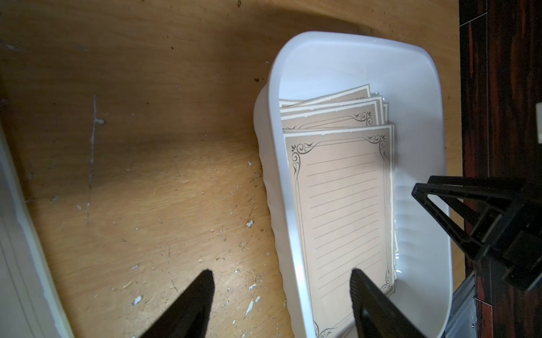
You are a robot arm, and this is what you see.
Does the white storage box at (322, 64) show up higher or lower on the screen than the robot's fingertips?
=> In the frame, the white storage box at (322, 64) appears higher than the robot's fingertips.
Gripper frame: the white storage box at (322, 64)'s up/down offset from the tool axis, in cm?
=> The up/down move of the end effector in its own frame that lines it up with the white storage box at (322, 64) is 9.2 centimeters up.
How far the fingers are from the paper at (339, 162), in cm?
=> The paper at (339, 162) lies roughly 17.6 centimeters from the fingertips.
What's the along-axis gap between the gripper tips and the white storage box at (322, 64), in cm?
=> Measured along the approach axis, the fingertips are short of the white storage box at (322, 64) by 12.7 centimeters.
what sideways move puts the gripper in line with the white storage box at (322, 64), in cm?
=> Laterally, the white storage box at (322, 64) lies away from the gripper tips by 4.0 centimeters right.
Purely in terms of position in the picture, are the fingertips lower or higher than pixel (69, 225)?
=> In the picture, the fingertips appear lower than pixel (69, 225).
